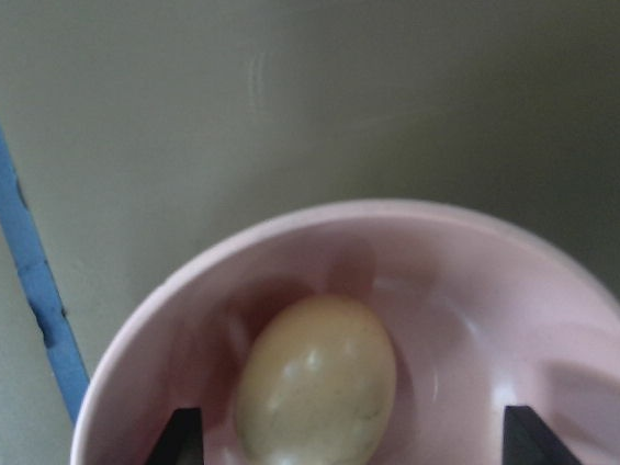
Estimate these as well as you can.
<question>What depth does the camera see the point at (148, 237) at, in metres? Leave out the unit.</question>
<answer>0.156</answer>
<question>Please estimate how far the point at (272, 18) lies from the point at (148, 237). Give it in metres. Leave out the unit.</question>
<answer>0.075</answer>
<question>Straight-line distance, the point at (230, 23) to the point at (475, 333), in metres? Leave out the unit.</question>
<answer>0.117</answer>
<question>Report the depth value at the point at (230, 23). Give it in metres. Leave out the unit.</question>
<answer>0.147</answer>
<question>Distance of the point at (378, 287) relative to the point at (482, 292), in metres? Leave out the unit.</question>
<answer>0.030</answer>
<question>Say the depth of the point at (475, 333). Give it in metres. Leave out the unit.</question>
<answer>0.152</answer>
